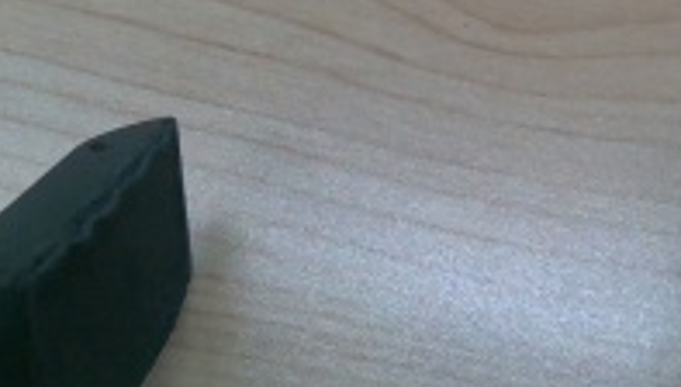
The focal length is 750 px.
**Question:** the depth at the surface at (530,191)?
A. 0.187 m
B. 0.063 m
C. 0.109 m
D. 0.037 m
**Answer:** C

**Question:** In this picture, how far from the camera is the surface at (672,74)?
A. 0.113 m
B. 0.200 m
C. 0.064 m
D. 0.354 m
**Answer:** A

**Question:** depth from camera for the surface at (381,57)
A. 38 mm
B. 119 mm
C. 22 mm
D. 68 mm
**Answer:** B

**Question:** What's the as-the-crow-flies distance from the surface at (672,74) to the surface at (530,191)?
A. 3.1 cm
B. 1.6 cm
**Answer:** A

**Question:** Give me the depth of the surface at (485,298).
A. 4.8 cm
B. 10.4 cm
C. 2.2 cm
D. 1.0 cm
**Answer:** B

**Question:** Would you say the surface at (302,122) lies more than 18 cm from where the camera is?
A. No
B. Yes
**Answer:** A

